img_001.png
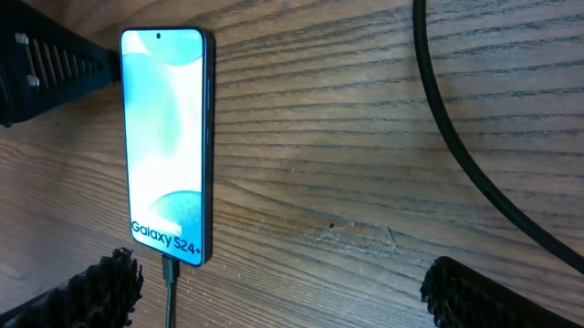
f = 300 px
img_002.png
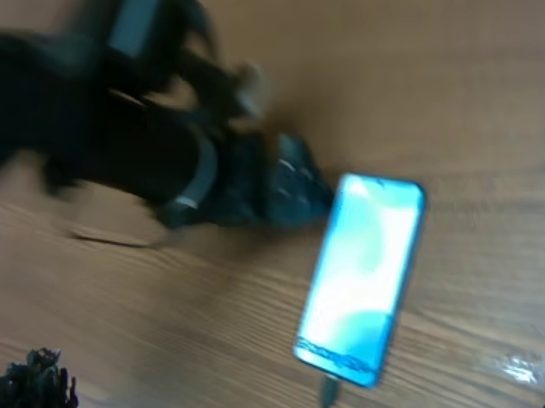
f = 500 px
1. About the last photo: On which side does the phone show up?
right
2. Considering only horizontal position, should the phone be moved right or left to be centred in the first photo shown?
right
